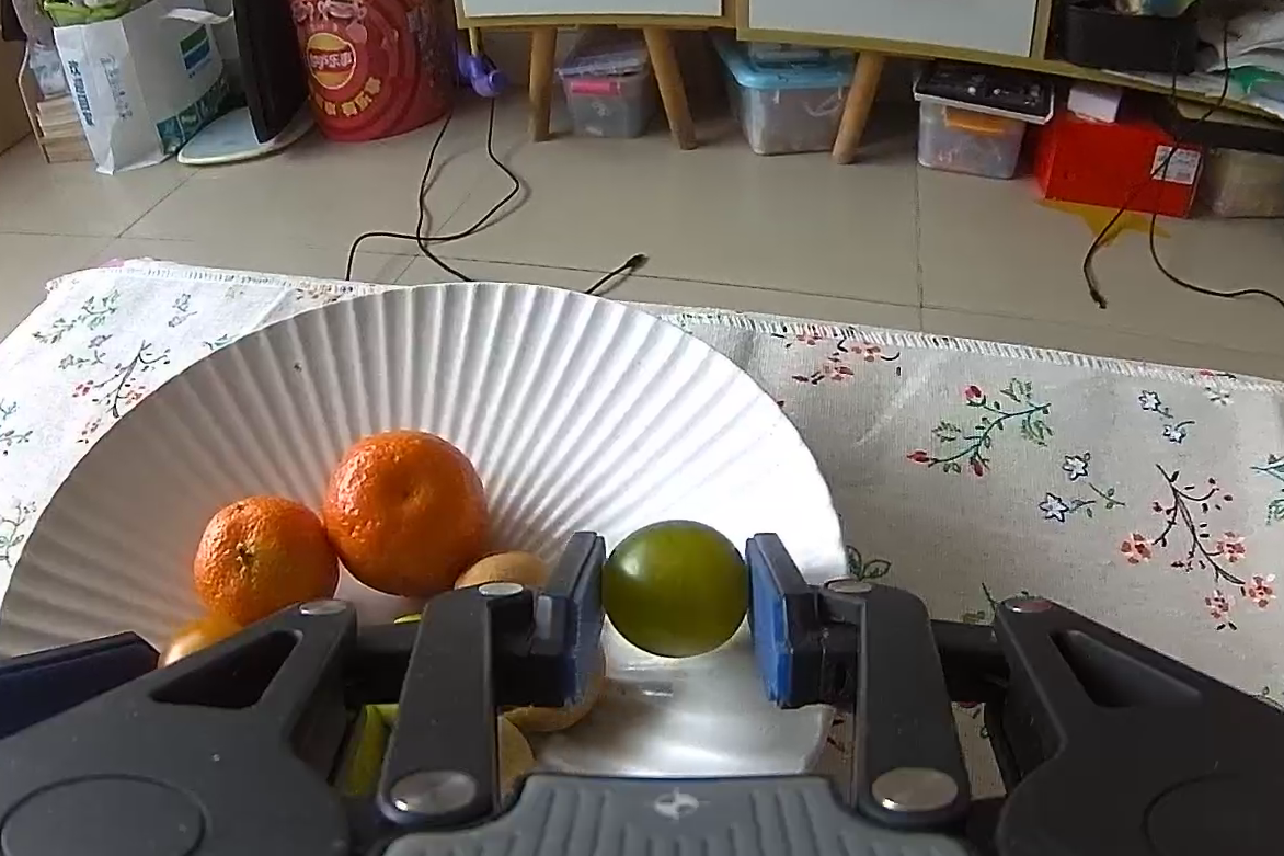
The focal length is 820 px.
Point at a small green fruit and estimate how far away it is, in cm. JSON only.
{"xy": [676, 602], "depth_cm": 12.8}
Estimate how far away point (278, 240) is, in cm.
100.8
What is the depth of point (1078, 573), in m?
0.202
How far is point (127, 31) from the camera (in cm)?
107.9
